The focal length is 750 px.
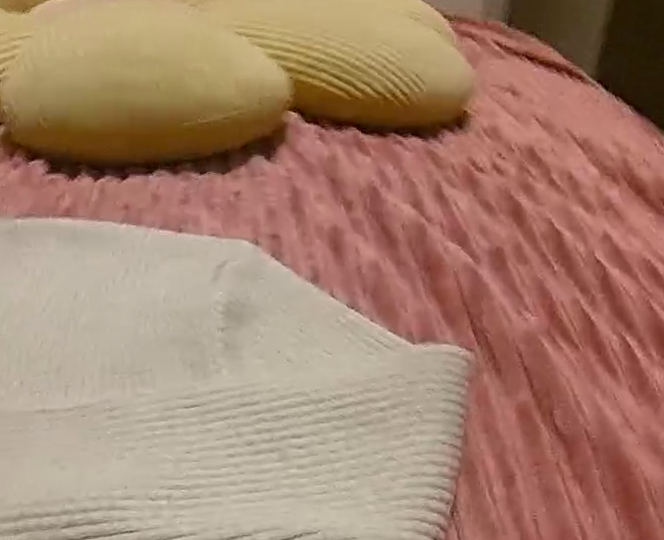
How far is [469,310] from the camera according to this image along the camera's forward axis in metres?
0.264

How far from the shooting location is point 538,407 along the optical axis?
8.85 inches

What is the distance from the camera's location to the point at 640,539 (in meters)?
0.181

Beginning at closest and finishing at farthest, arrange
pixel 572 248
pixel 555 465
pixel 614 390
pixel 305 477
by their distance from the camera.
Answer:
pixel 305 477 → pixel 555 465 → pixel 614 390 → pixel 572 248

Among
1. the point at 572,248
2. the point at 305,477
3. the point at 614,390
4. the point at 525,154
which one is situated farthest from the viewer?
the point at 525,154

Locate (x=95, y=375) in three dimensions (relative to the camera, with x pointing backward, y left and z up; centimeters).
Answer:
(-19.8, 6.5, -2.8)

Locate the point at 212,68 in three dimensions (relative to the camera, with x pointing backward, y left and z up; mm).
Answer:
(-372, 57, 104)

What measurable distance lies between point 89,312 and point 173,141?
153mm

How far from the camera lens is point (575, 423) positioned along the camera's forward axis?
21.7 cm

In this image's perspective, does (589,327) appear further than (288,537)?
Yes

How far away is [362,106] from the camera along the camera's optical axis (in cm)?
43.5

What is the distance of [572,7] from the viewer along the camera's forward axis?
3639 millimetres

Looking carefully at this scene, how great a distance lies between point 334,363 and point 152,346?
0.053 metres

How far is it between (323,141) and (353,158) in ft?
0.096

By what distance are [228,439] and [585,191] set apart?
0.304 m

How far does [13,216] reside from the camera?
0.299 meters

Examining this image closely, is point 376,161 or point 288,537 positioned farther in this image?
point 376,161

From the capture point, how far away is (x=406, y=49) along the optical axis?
1.503 ft

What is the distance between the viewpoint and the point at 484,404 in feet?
0.732

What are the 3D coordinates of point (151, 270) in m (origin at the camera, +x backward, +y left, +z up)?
(-0.246, 0.060, 0.001)

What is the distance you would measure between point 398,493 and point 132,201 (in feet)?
0.657

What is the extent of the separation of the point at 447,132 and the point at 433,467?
319 millimetres

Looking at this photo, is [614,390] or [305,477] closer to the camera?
[305,477]
